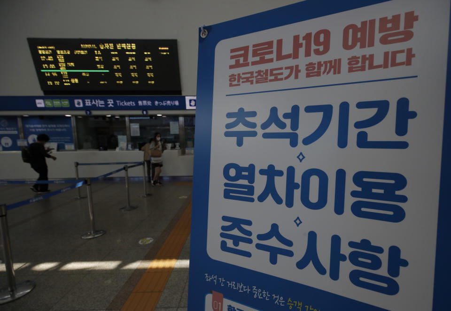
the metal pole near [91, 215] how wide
I'd put it at 0.07 meters.
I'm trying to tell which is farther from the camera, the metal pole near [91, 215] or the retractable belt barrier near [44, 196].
The metal pole is further away.
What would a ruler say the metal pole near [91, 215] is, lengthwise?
Estimated 1.05 meters.
